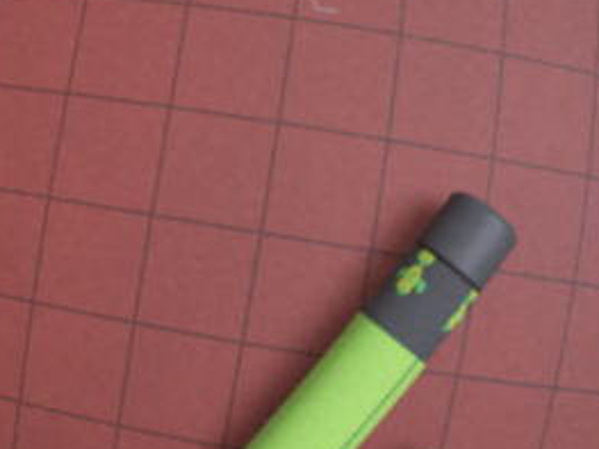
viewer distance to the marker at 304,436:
4.1 inches
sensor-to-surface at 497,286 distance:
4.7 inches
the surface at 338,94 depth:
4.6 inches
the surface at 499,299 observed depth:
4.6 inches
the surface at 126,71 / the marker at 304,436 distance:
2.7 inches
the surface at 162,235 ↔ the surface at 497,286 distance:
2.3 inches
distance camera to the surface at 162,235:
4.6 inches
